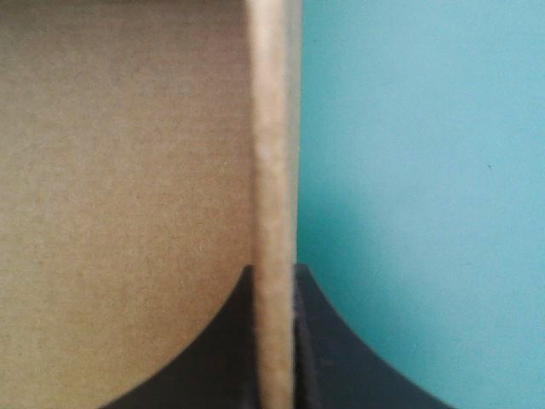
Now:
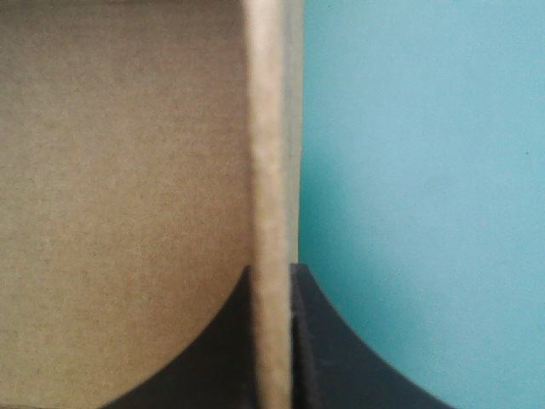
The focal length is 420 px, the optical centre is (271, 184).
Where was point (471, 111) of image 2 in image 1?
[439, 131]
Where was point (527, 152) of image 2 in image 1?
[489, 167]
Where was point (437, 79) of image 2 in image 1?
[409, 104]
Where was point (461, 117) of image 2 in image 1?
[431, 136]
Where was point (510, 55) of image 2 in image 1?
[474, 82]
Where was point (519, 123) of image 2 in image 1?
[481, 141]
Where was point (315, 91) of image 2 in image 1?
[304, 116]
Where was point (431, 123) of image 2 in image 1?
[404, 142]
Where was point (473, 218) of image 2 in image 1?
[442, 226]
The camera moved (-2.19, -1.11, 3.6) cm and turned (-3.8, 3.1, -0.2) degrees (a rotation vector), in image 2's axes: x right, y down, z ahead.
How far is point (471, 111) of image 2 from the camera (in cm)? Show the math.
Same point in image 1: (439, 131)
Lens distortion: small
Without the rotation = (439, 131) rotated by (3.8, -3.1, 0.2) degrees = (415, 104)
Shift in x = 415 - 471 = -56 px
Pixels from centre = 415 - 271 = 144 px
Depth = (focal length * move right - pixels from centre * move ahead) / shift = (420 * (-2.19) - 144 * 3.6) / (-56) = (-919.8 - 518.4) / (-56) = -1438.2 / (-56) = 25.7 cm
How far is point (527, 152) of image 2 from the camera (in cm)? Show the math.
Same point in image 1: (489, 167)
Lens distortion: small
Without the rotation = (489, 167) rotated by (3.8, -3.1, 0.2) degrees = (462, 140)
Shift in x = 462 - 527 = -65 px
Pixels from centre = 462 - 271 = 191 px
Depth = (focal length * move right - pixels from centre * move ahead) / shift = (420 * (-2.19) - 191 * 3.6) / (-65) = (-919.8 - 687.6) / (-65) = -1607.4 / (-65) = 24.7 cm
